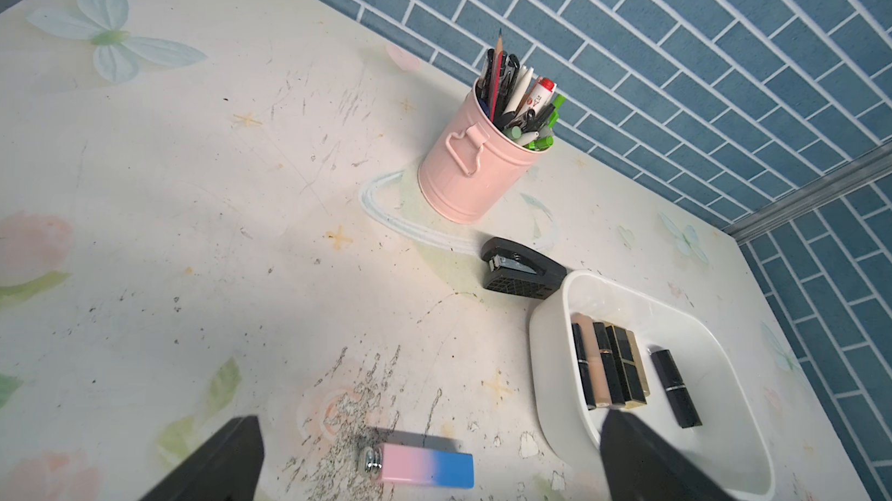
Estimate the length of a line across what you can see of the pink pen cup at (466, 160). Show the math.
Physical size ≈ 8.3 cm
Edges: (439, 137), (503, 193)
Apparent size = √((503 - 439)² + (193 - 137)²) = 85 px
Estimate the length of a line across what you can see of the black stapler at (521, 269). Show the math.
Physical size ≈ 4.8 cm
Edges: (516, 294), (527, 247)
Apparent size = √((527 - 516)² + (294 - 247)²) = 48 px
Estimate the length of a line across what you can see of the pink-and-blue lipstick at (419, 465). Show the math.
Physical size ≈ 7.8 cm
Edges: (360, 461), (473, 469)
Apparent size = √((473 - 360)² + (469 - 461)²) = 113 px
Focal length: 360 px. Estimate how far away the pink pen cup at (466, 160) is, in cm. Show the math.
Depth = focal length · physical size / apparent size = 360 · 8.3 / 85 = 35.2 cm
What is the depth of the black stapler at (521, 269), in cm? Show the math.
Depth = focal length · physical size / apparent size = 360 · 4.8 / 48 = 36.0 cm
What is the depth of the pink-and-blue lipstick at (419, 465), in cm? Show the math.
Depth = focal length · physical size / apparent size = 360 · 7.8 / 113 = 24.8 cm
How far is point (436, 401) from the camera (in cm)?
28.8
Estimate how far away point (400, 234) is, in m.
0.352
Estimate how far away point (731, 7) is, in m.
0.496
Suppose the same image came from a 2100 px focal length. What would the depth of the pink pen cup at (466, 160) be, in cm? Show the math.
Depth = focal length · physical size / apparent size = 2100 · 8.3 / 85 = 205.1 cm
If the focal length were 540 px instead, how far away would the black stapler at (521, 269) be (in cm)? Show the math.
Depth = focal length · physical size / apparent size = 540 · 4.8 / 48 = 54.0 cm
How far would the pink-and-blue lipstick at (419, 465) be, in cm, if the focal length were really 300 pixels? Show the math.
Depth = focal length · physical size / apparent size = 300 · 7.8 / 113 = 20.7 cm
